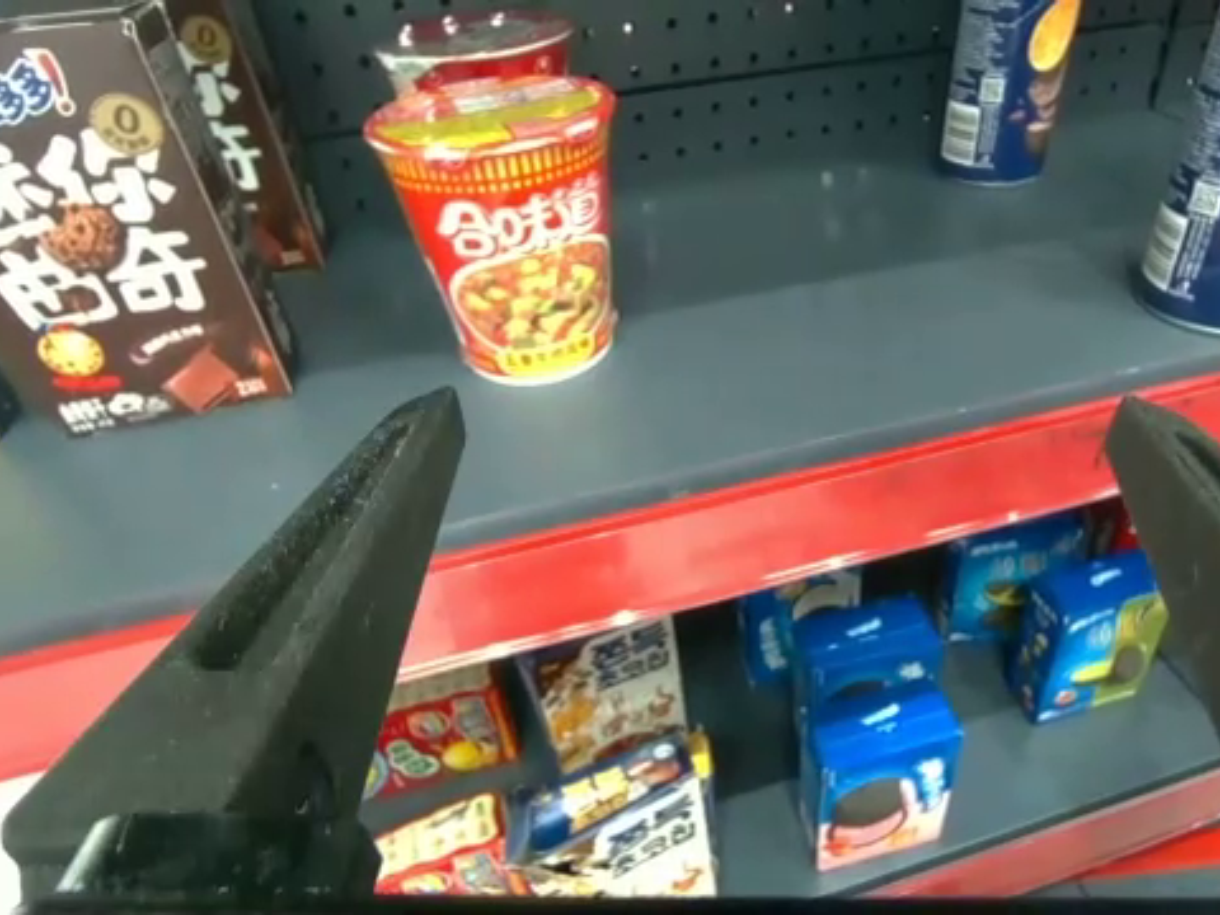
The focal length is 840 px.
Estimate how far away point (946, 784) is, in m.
0.560
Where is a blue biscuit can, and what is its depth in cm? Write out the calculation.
Location: (987, 138)
Endpoints: (952, 79), (1057, 97)
Span in the image = √((1057 - 952)² + (97 - 79)²) = 107 px
True span ≈ 6.2 cm
Distance from the camera = focal length · true span / span in the image = 840 · 6.2 / 107 = 48.7 cm
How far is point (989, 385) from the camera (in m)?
0.350
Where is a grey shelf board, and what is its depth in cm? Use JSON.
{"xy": [875, 306], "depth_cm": 40.2}
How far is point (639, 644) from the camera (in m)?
0.589
